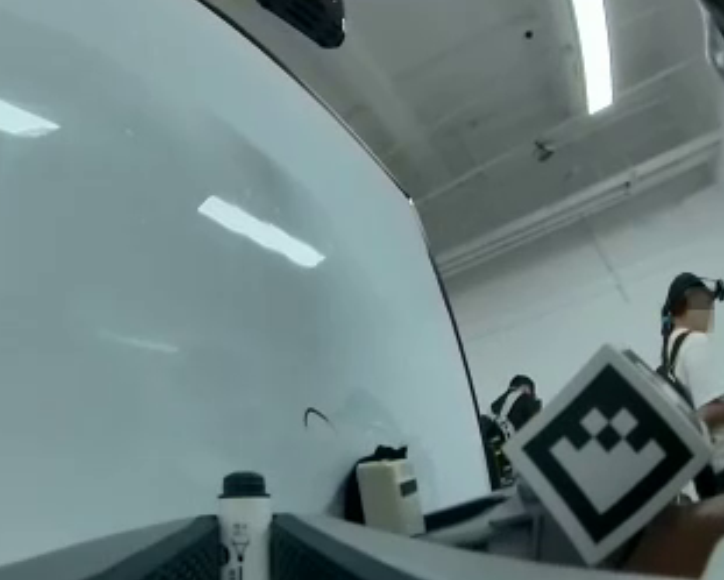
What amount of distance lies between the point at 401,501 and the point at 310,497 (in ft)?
0.198

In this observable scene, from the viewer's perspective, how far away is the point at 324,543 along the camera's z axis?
7.8cm

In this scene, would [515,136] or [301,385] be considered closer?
[301,385]

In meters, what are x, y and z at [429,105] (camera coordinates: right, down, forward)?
(0.549, -1.337, 2.603)

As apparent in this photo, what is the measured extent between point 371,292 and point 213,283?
0.241 m

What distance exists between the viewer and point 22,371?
0.082m

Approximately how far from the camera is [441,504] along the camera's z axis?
397 millimetres

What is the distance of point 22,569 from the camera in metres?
0.034

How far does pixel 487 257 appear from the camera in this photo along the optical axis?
358.8 cm

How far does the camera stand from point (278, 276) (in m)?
0.258

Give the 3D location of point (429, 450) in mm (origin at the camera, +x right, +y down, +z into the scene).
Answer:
(89, 188, 413)

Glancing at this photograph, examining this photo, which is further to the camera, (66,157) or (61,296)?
(66,157)

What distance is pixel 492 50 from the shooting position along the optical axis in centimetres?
233.8

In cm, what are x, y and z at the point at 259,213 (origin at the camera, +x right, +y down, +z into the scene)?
(-7.7, -6.2, 26.8)

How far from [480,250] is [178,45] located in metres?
3.516

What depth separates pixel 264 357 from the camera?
0.687ft

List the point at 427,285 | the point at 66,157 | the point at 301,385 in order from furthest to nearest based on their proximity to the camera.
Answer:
the point at 427,285, the point at 301,385, the point at 66,157

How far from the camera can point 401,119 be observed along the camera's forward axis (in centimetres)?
264.6

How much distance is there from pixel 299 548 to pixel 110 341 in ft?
0.367

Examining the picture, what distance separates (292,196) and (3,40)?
25.8 centimetres

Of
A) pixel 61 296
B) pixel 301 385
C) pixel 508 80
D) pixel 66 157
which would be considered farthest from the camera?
pixel 508 80

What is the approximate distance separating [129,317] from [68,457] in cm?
6.8

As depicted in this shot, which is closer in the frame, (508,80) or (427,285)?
(427,285)
